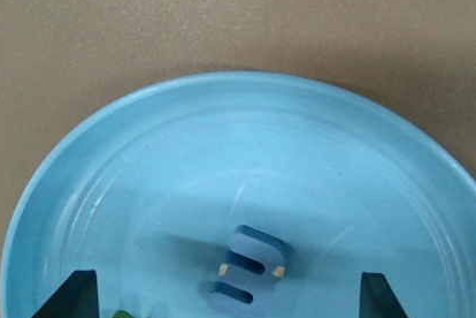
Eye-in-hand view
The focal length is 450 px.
I'm aiming for the blue plate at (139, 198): left or right from here? left
How far must the end effector move forward until its tips are level with the blue plate, in centimetres? 2.3
From the gripper's perspective, how far above or below its aim is the blue plate, in centimetres? Positive means up. 3.1
